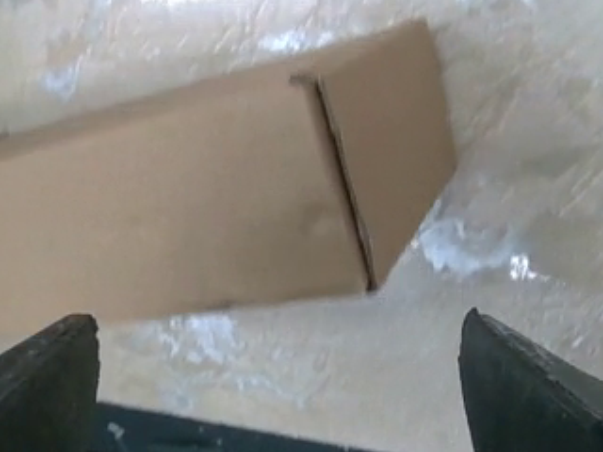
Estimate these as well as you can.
In the actual world, the spot at pixel (553, 426) is how far from the spot at pixel (541, 298)?
A. 0.147 m B. 0.291 m C. 0.074 m D. 0.038 m

A. 0.147 m

Depth estimate for the spot at pixel (541, 298), please.
A. 0.240 m B. 0.511 m C. 2.317 m D. 1.088 m

A. 0.240 m

Compute the depth of the spot at pixel (377, 262) in camera coordinates.
A. 0.164 m B. 0.288 m

A. 0.164 m

Which is closer: the spot at pixel (66, 306), the spot at pixel (29, 355)?
A. the spot at pixel (29, 355) B. the spot at pixel (66, 306)

A. the spot at pixel (29, 355)

Need depth of the spot at pixel (553, 426) from the camera.
A. 0.212 m B. 0.047 m C. 0.100 m

C. 0.100 m

the spot at pixel (16, 251) vs the spot at pixel (351, 396), which is further away
A. the spot at pixel (351, 396) B. the spot at pixel (16, 251)

A. the spot at pixel (351, 396)

How far is the spot at pixel (29, 355) away from the spot at pixel (66, 306)?
A. 0.334 m B. 0.044 m C. 0.087 m D. 0.170 m

C. 0.087 m

